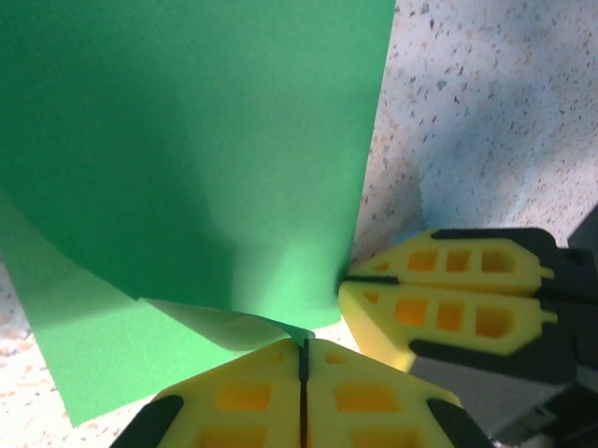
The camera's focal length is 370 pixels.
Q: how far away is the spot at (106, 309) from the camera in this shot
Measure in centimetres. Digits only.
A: 9.3
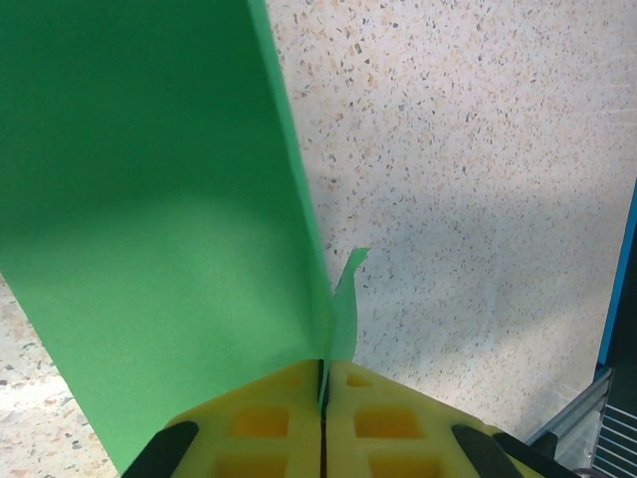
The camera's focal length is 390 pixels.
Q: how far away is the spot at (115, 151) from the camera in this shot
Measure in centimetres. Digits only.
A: 12.1
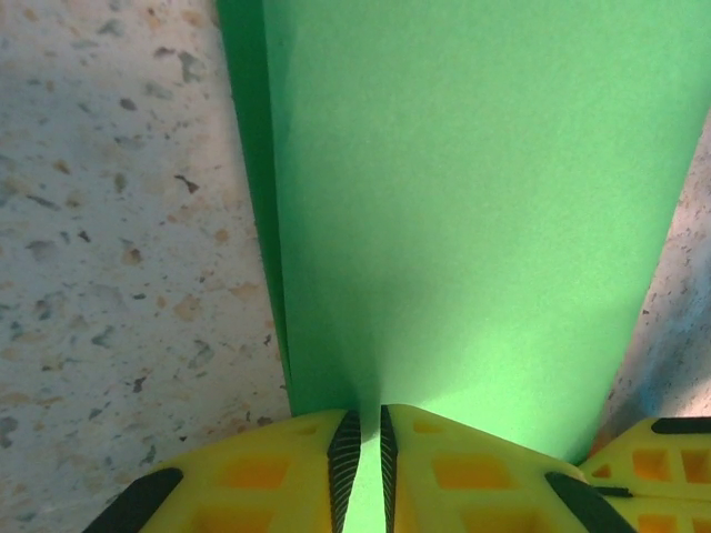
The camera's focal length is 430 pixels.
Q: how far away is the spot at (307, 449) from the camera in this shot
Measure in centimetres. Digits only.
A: 6.9
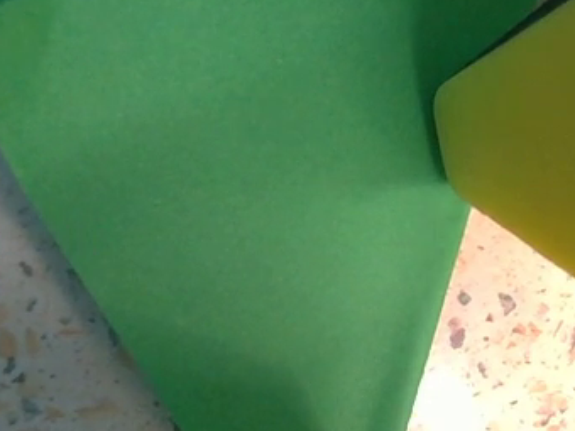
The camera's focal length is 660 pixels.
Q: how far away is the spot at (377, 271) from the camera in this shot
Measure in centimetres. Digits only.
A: 9.0
